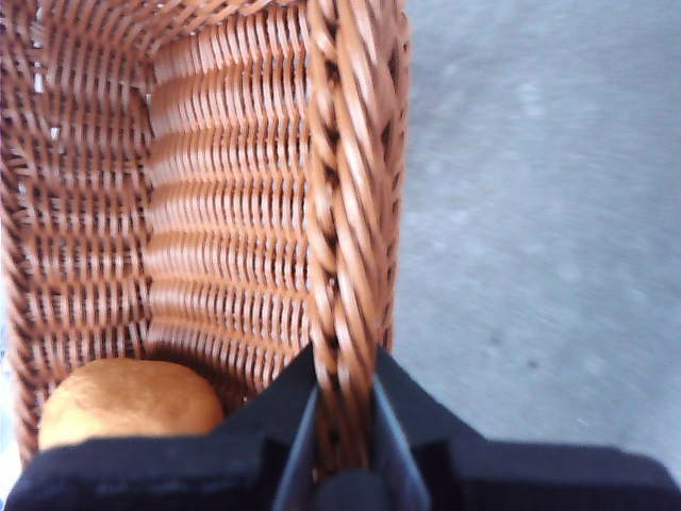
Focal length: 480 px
Can you estimate how far the spot at (50, 289) is from the spot at (363, 362), in mm? Reply in plain English.
=> distance from the spot at (363, 362) to the spot at (50, 289) is roughly 150 millimetres
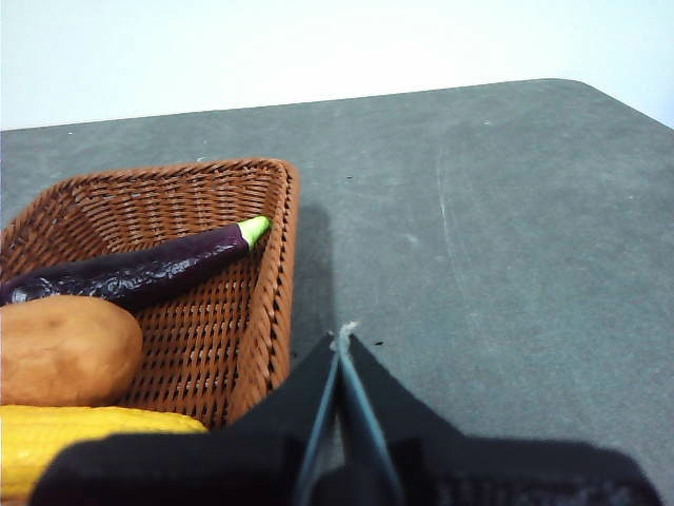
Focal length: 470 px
Can you estimate how far the spot at (322, 95) is from the spot at (613, 213), in mm? Reply in plain English.
=> distance from the spot at (613, 213) to the spot at (322, 95) is roughly 447 millimetres
